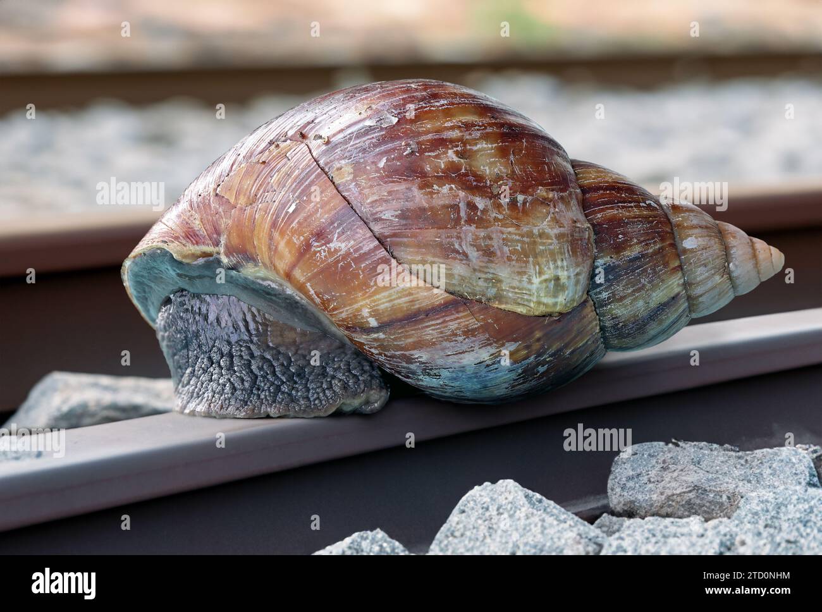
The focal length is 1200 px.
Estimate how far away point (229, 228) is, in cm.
23.9
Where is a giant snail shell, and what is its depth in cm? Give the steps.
Position in the image: (418, 219)
Endpoints: (122, 273), (773, 248)
Size in the image = sqrt((773 - 122)**2 + (273 - 248)**2) = 651 px
Physical size ~ 12.7 cm
Depth = focal length * physical size / size in the image = 1200 * 12.7 / 651 = 23.4 cm
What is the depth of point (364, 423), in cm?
24.2
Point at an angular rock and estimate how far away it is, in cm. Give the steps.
Position in the image: (514, 526)
Endpoints: (446, 521), (601, 532)
Size in the image = sqrt((601 - 446)**2 + (532 - 521)**2) = 155 px
Physical size ~ 2.8 cm
Depth = focal length * physical size / size in the image = 1200 * 2.8 / 155 = 21.7 cm
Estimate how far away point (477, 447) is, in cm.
25.4
